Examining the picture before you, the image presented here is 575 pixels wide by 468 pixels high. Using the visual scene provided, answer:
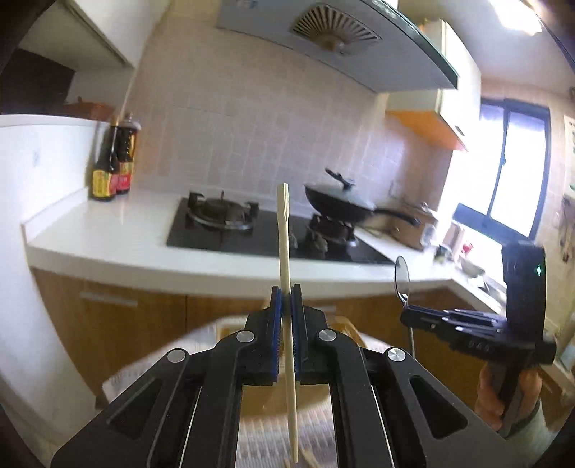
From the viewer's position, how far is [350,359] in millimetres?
64

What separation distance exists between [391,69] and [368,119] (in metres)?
0.351

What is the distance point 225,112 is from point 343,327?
873 millimetres

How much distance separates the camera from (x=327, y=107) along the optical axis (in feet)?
2.995

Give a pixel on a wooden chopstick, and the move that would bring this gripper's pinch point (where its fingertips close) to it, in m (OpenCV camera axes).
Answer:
(283, 234), offset (-0.002, -0.038, 0.014)

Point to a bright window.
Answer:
(510, 172)

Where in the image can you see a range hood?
(334, 32)

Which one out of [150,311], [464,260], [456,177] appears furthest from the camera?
[456,177]

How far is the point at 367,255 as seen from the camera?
2.399ft

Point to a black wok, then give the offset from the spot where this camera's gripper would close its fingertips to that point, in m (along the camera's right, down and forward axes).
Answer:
[341,205], offset (0.180, -0.147, 0.583)

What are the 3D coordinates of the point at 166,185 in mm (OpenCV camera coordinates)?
(-508, -224, 811)

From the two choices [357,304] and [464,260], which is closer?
[357,304]

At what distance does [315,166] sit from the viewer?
3.357 ft

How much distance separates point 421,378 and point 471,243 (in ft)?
5.628

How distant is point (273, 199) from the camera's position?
39.86 inches

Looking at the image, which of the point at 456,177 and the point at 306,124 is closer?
the point at 306,124

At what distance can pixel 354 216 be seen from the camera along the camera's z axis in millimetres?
733

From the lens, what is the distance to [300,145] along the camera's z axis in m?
0.952

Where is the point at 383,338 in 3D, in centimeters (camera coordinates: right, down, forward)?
(40.6, 42.0, 80.2)

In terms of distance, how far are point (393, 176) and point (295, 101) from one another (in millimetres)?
755

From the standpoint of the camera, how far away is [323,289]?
1.649 feet
